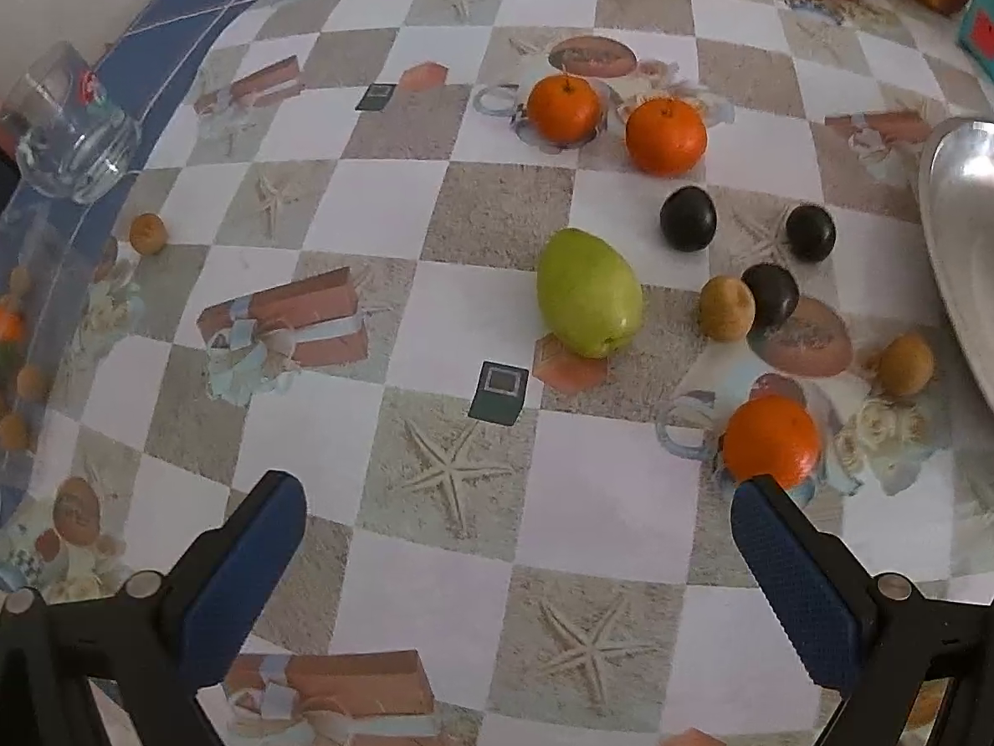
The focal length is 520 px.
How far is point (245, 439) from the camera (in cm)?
21.4
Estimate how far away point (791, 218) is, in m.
0.21
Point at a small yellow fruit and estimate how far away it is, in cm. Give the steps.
Pixel: (725, 299)
Edge pixels: (727, 275), (727, 341)
Apparent size = 341 - 275 = 66 px
Real size ≈ 2.6 cm
Distance from the camera = focal length × real size / apparent size = 520 × 2.6 / 66 = 20.5 cm
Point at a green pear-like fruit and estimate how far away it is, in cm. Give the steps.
Pixel: (591, 299)
Edge pixels: (546, 245), (627, 341)
Apparent size = √((627 - 546)² + (341 - 245)²) = 126 px
Real size ≈ 4.9 cm
Distance from the camera = focal length × real size / apparent size = 520 × 4.9 / 126 = 20.2 cm
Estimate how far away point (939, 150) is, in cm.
20.0
